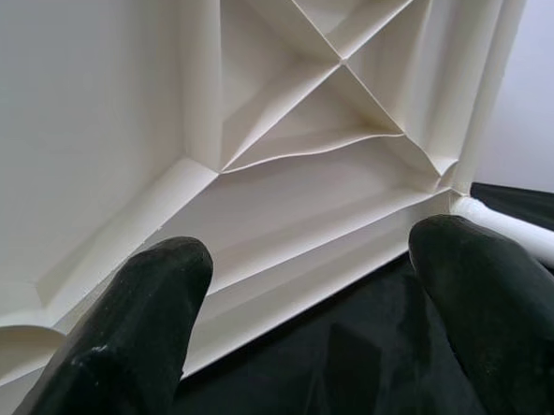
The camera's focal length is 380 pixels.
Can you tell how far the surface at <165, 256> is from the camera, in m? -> About 0.081 meters.
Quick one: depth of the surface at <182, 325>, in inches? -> About 3.1 inches.
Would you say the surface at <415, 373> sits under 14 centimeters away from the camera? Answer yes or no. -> No.
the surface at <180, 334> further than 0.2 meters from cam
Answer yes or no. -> No.
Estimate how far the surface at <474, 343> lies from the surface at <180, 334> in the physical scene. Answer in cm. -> About 5.7 centimeters.
